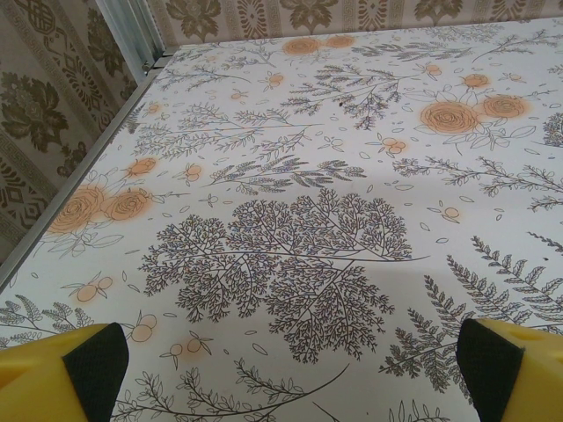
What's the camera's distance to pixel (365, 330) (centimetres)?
16.3 cm

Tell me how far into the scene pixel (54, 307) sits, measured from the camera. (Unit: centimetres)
19.6 cm

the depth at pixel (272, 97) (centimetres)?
30.6 cm

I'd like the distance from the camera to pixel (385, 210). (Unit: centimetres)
20.7 cm

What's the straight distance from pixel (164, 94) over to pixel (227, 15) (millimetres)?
151 mm

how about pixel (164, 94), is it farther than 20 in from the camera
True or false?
false

